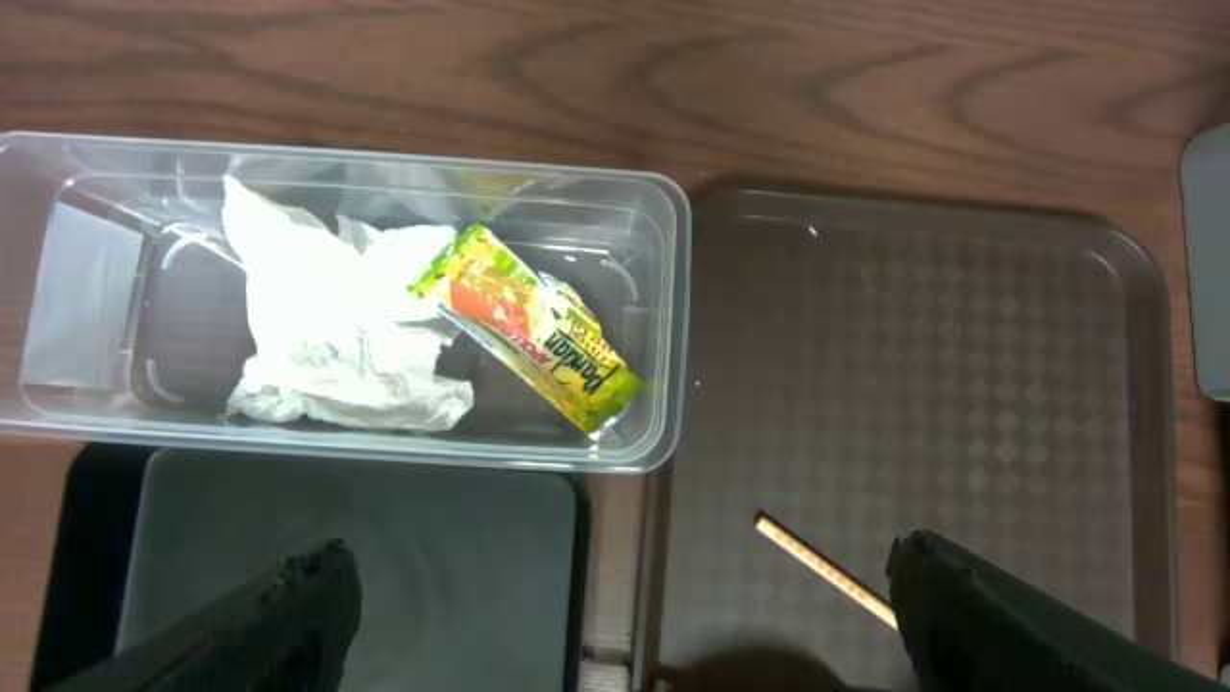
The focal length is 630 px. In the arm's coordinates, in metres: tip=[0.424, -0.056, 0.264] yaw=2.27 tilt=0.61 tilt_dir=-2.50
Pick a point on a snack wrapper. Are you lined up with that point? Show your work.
Snack wrapper: pixel (514, 306)
Going straight down, the gripper lands at: (597, 478)
Error right in the picture ~ -0.048 m
Error up in the picture ~ 0.095 m
Picture right, in the arm's axes = (cos(yaw), sin(yaw)) = (cos(2.27), sin(2.27)) = (-0.644, 0.765)
Picture up, in the arm's axes = (-sin(yaw), cos(yaw)) = (-0.765, -0.644)
Move = error right * picture right + error up * picture up = -0.048 * (-0.644, 0.765) + 0.095 * (-0.765, -0.644) = (-0.042, -0.098) m
Goal = tip + move = (0.424, -0.056) + (-0.042, -0.098) = (0.382, -0.154) m
Length of the move = sqrt((-0.042)**2 + (-0.098)**2) = 0.107 m
Lined up (within 0.02 m)? 0.107 >= 0.02, so no
